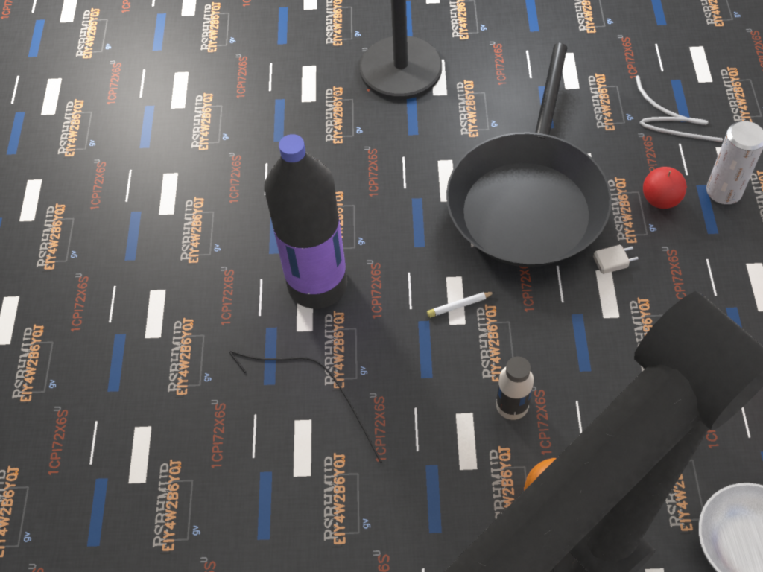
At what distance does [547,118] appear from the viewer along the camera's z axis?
1.525 metres

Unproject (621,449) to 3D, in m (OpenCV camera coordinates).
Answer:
(0.169, 0.115, 0.701)

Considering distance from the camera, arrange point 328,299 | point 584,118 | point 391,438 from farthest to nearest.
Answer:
point 584,118, point 328,299, point 391,438

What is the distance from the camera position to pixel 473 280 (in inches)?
56.51

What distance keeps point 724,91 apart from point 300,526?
0.964m

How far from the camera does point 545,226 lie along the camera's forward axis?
4.839 feet

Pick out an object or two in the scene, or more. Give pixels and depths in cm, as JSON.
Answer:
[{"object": "pen", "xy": [458, 304], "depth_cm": 140.4}]

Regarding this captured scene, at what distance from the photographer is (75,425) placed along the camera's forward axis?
134.2 centimetres

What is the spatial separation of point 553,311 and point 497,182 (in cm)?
23.6

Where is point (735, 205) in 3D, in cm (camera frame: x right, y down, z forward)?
(52.9, -12.1, 148.5)

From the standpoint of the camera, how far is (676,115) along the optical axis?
1.573m

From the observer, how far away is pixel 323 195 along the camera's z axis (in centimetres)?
122.7

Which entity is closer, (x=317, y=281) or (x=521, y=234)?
(x=317, y=281)

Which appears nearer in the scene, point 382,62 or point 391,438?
point 391,438

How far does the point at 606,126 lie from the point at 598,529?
77.2cm

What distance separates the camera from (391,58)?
1.654 m

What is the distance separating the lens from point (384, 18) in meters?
1.723

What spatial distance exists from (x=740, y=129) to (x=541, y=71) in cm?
37.3
